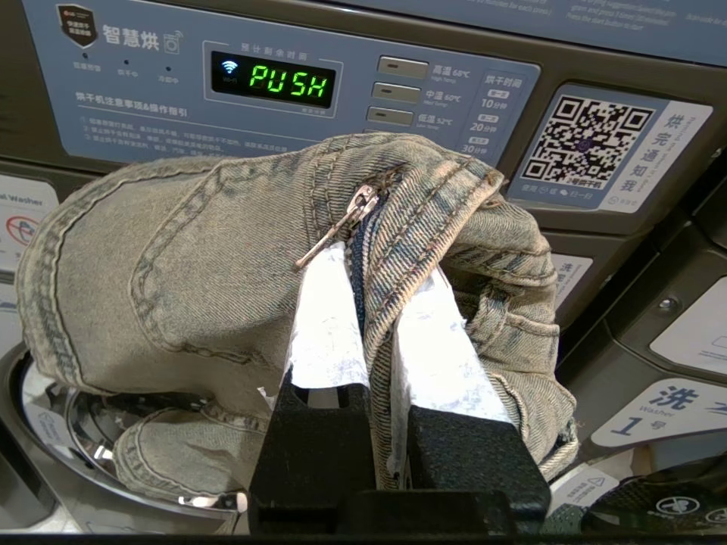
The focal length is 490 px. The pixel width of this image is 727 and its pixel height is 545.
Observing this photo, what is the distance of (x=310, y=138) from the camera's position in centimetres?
29.7

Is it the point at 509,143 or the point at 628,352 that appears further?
the point at 628,352

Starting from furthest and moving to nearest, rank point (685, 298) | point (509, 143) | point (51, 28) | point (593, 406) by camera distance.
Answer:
point (593, 406) > point (685, 298) > point (509, 143) > point (51, 28)

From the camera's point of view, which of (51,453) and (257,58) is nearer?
(257,58)

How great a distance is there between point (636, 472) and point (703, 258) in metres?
0.366

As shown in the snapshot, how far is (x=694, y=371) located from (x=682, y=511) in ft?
1.290

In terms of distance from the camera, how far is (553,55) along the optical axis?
10.75 inches

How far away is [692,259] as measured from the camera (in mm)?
420

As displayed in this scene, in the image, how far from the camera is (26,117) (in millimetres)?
286

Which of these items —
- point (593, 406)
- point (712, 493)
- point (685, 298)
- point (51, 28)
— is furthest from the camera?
point (712, 493)

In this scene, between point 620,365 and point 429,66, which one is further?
point 620,365

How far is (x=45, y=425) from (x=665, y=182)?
27.92 inches

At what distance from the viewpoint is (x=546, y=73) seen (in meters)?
0.281

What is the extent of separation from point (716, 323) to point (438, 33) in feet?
1.180

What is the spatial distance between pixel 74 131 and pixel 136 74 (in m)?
0.063

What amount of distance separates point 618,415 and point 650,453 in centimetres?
10.3

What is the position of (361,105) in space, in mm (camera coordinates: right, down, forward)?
(-2, -97, 283)

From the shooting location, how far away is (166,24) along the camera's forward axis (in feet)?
0.808

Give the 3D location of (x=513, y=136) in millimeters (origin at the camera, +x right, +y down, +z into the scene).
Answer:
(92, -85, 310)

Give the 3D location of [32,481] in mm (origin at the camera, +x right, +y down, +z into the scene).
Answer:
(-626, 397, 878)

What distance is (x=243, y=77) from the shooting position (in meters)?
0.269

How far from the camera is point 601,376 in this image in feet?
1.741

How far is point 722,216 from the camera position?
1.283 feet
